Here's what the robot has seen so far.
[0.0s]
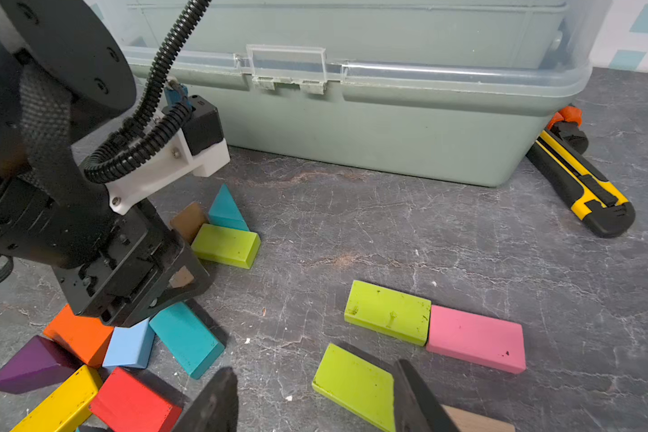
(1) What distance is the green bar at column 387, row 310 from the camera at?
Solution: ~0.23 meters
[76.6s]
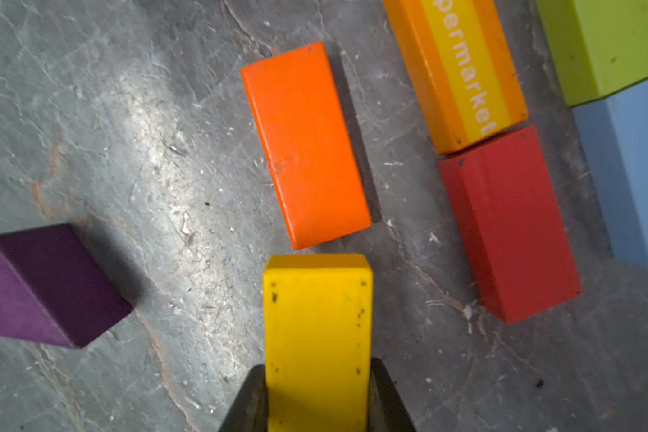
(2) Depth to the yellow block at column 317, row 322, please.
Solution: ~0.08 meters
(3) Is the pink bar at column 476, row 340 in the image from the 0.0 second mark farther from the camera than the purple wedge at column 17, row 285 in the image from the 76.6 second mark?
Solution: yes
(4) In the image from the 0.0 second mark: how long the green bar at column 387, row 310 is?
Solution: ~0.06 meters
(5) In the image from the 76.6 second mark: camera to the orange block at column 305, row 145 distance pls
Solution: ~0.10 meters
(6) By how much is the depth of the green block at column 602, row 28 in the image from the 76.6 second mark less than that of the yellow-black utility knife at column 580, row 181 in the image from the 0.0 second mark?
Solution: 0.17 meters
